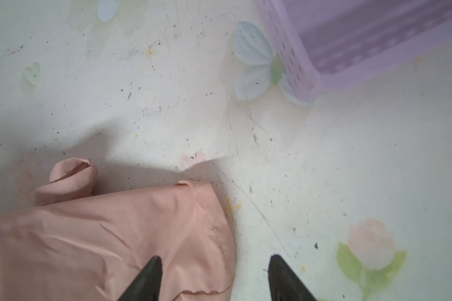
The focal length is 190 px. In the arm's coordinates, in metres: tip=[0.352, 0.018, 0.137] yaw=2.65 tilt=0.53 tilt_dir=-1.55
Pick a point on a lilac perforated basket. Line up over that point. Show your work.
Lilac perforated basket: at (361, 37)
Going straight down, the gripper lands at: (245, 201)
Error right in the picture: about 0.113 m
Error up in the picture: about 0.158 m
Picture right, in the arm's axes = (cos(yaw), sin(yaw)) = (cos(2.65), sin(2.65)) = (-0.882, 0.472)
Picture up, in the arm's axes = (-sin(yaw), cos(yaw)) = (-0.472, -0.882)
Move = error right * picture right + error up * picture up = 0.113 * (-0.882, 0.472) + 0.158 * (-0.472, -0.882) = (-0.174, -0.086) m
Target = tip + move = (0.352, 0.018) + (-0.174, -0.086) = (0.178, -0.068) m
Distance to move = sqrt((-0.174)^2 + (-0.086)^2) = 0.194 m
Already lined up (within 0.02 m)? 0.194 >= 0.02, so no
